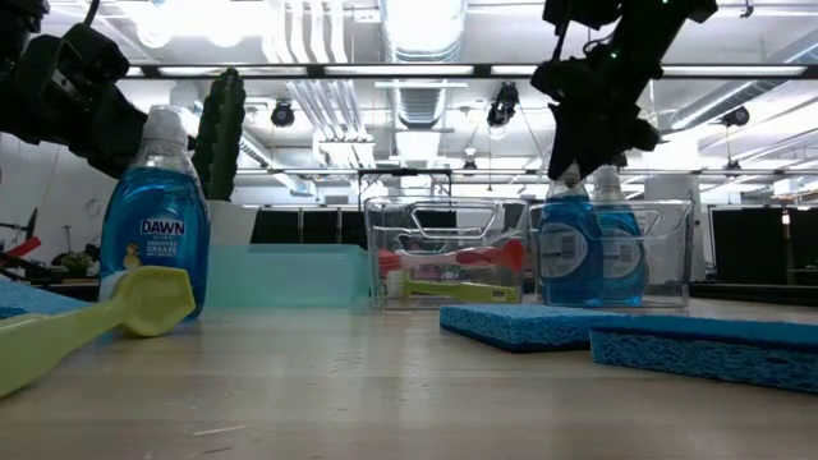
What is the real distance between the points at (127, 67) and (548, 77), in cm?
42.0
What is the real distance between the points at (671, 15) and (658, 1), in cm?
1.8
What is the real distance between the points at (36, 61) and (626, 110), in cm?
51.3
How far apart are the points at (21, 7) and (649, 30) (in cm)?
57.5
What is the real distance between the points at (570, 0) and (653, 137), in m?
0.18
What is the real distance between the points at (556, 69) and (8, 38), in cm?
48.9
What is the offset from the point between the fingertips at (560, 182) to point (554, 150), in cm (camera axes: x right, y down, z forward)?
-1.4, -3.2, -2.0
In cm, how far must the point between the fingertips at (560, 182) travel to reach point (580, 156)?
4.1
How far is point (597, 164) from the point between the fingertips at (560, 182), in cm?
4.3
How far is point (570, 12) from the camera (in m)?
0.43
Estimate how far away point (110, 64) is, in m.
0.40
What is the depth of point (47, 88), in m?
0.30
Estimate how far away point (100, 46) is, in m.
0.38
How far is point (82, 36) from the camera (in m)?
0.38
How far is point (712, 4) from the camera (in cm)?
39.4
